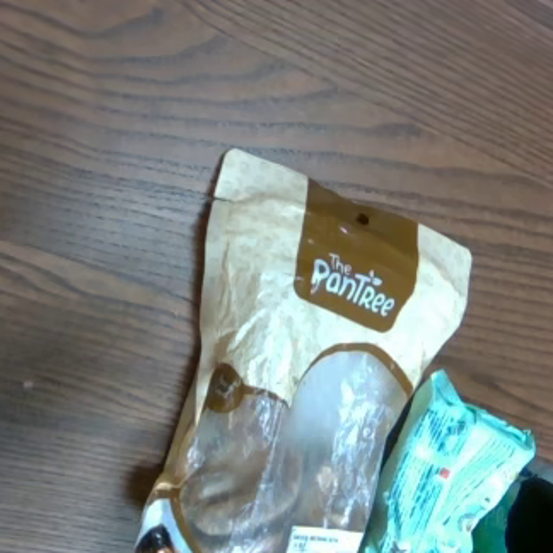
1. If we want the gripper closer to the teal packet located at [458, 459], do we nudge it right or left?
Right
2. The brown pouch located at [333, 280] stays still: does the gripper need to go right to line up with it?
Yes
3. Which way, up or down in the image, would the teal packet have to slide to end up at the brown pouch?
Up
